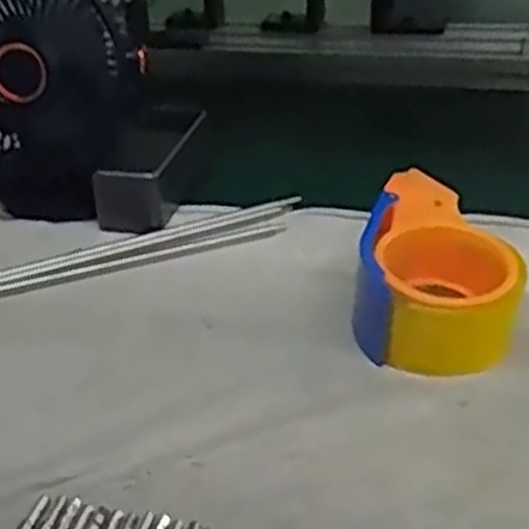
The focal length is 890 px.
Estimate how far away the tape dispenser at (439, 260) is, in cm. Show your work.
Edge pixels: (413, 167), (413, 373)
Actual size ≈ 12.4 cm
Size in pixels = 373 - 167 = 206 px
Depth = focal length * actual size / size in pixels = 890 * 12.4 / 206 = 53.6 cm
